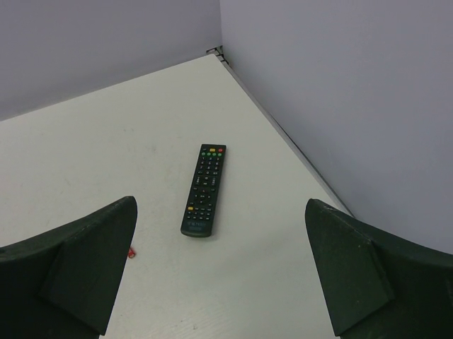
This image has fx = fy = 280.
**Along the approach vector, what's the offset from the TCP to the remote (cm)? A rough figure will do.**
roughly 15 centimetres

**How far left/right must the TCP travel to sit in line with the remote (cm)? A rough figure will do.**
left: 3 centimetres

